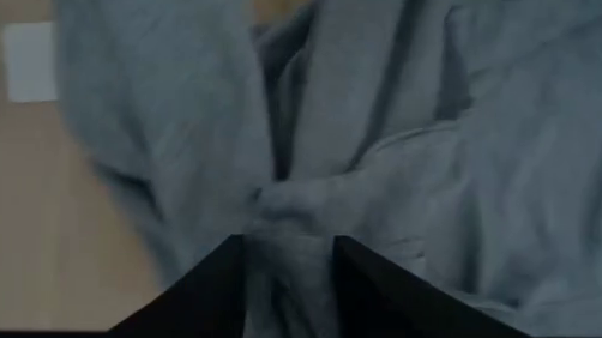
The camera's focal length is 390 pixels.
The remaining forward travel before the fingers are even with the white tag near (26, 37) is 9.1 cm.
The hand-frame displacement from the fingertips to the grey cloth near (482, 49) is 11.4 cm right, 5.0 cm up and 12.8 cm forward.
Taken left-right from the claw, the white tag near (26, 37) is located 11.3 cm left.
